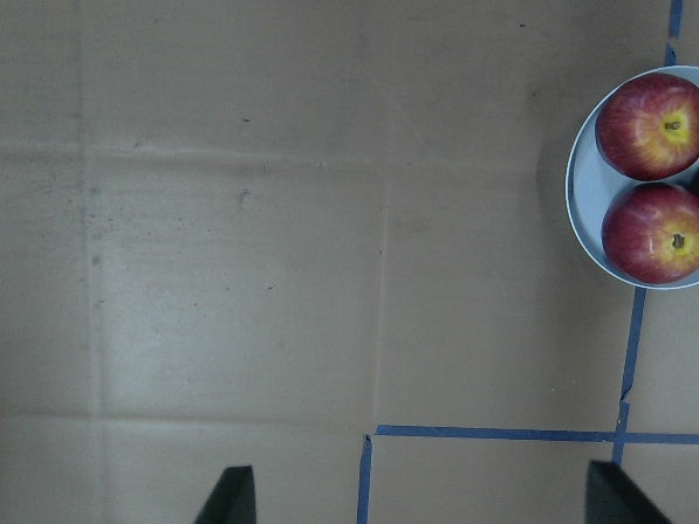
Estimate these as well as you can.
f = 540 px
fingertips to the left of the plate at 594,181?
Yep.
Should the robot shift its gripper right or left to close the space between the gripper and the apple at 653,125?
right
